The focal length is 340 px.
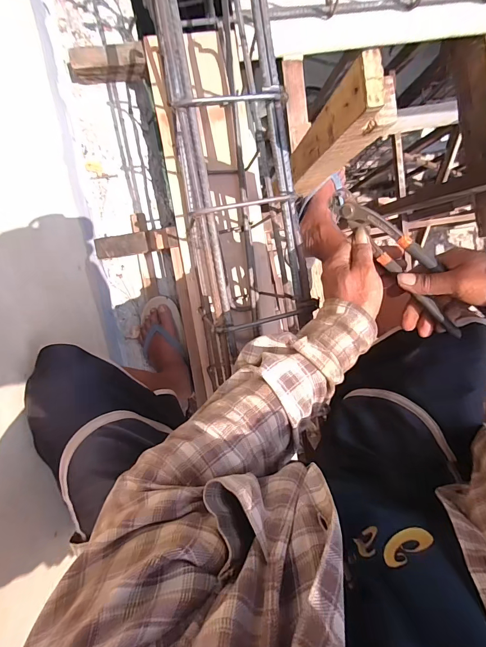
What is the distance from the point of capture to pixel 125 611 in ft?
0.621

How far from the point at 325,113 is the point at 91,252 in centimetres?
55.2

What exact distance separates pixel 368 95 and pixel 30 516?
575mm

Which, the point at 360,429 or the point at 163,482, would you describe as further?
the point at 360,429

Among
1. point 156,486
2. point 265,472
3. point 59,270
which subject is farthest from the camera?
point 59,270

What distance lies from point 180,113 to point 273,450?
0.421m

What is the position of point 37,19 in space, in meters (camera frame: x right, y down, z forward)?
(-0.397, -0.588, 0.657)

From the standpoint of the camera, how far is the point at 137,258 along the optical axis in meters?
0.850

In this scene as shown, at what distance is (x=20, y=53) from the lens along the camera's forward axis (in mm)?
559

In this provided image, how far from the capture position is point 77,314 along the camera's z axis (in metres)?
0.629

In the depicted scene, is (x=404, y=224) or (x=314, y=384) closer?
(x=314, y=384)

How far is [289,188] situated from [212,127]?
0.417 meters

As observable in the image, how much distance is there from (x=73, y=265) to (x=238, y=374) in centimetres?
44.0

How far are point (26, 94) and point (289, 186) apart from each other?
463 mm

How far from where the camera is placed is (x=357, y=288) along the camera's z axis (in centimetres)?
36.7

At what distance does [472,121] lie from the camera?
2.968ft

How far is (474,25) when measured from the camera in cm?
82.2

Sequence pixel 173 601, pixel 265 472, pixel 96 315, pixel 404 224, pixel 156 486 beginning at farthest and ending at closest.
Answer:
1. pixel 404 224
2. pixel 96 315
3. pixel 265 472
4. pixel 156 486
5. pixel 173 601

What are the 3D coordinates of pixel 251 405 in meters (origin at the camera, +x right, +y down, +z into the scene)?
(0.009, 0.079, 0.328)

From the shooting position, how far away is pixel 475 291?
34.6 cm

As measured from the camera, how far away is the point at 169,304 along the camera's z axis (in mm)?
817

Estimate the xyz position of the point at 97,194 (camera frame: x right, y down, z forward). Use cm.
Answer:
(-34.6, -30.6, 80.7)

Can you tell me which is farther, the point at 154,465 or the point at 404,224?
the point at 404,224
